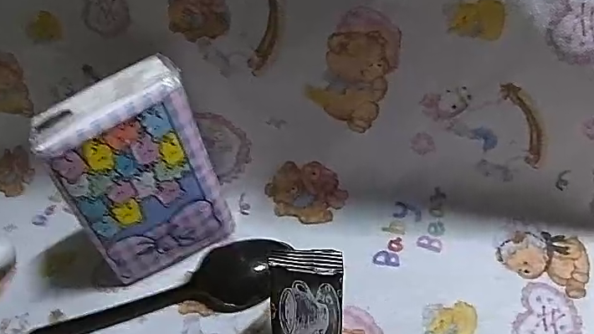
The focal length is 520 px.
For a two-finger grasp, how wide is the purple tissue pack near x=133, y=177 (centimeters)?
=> 5.1 cm
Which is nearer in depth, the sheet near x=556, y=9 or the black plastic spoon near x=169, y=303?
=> The sheet
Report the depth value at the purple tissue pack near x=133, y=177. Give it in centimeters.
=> 16.6 cm
